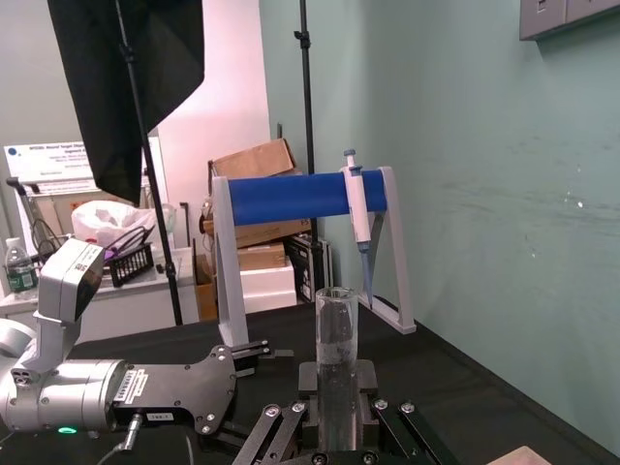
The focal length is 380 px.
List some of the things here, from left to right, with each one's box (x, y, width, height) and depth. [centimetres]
- plastic water bottle: [5, 237, 33, 62], 109.7 cm
- black softbox: [48, 0, 156, 203], 109.7 cm
- white plastic bag: [72, 201, 87, 46], 129.6 cm
- black plastic basket: [108, 243, 46, 45], 118.0 cm
- brown cardboard box: [195, 255, 23, 66], 213.2 cm
- brown cardboard box: [203, 139, 107, 109], 178.3 cm
- blue pipette stand: [212, 167, 204, 179], 55.9 cm
- brown cardboard box: [237, 242, 49, 28], 178.8 cm
- white box: [240, 257, 55, 41], 172.9 cm
- white box: [244, 290, 53, 24], 172.9 cm

